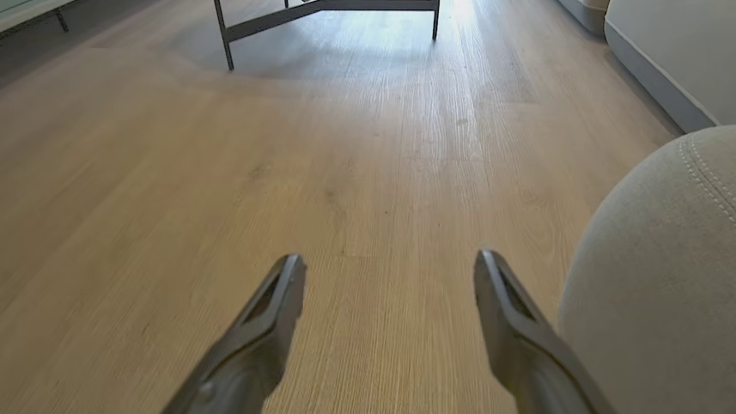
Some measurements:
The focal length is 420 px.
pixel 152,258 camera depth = 70.1 cm
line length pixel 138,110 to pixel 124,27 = 77.9 cm
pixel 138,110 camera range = 110.7 cm
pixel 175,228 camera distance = 75.5 cm
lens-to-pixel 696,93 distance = 83.4 cm
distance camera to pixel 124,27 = 164.1 cm
